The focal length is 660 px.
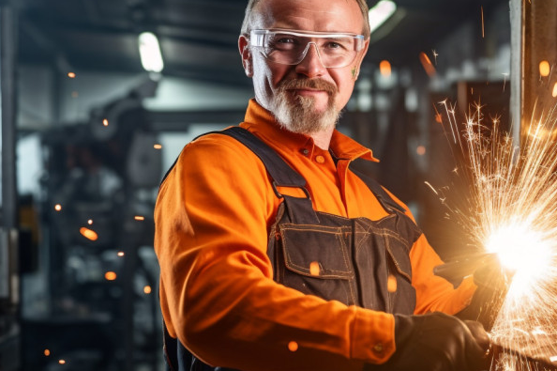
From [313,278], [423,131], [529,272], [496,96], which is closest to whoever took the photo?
[313,278]

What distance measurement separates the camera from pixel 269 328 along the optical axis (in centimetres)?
118

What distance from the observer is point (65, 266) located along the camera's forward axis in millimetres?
6308

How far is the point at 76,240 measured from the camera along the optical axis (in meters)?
5.19

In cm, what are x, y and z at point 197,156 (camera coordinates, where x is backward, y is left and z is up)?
(-140, 17, 6)

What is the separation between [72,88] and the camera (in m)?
11.4

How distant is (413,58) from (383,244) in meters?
7.47

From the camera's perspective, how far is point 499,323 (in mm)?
1591

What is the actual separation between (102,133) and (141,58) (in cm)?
655

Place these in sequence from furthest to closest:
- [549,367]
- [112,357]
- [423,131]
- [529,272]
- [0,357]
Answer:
[423,131]
[112,357]
[0,357]
[529,272]
[549,367]

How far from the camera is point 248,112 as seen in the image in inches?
68.1

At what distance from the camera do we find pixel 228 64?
34.4 ft

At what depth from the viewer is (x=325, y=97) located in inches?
66.0

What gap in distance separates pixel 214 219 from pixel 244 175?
0.49 feet

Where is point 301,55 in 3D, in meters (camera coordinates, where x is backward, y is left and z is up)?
(-1.65, -0.06, 0.32)

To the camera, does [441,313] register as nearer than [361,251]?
Yes

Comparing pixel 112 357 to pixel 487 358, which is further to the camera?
pixel 112 357

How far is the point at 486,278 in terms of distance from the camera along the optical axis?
1.47 meters

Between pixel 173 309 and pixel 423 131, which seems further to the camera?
pixel 423 131

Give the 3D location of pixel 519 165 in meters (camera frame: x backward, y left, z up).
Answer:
(-1.63, -0.58, 0.05)

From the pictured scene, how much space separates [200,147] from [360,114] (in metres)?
4.62

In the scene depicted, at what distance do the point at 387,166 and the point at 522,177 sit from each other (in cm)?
346

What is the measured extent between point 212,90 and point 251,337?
1145cm
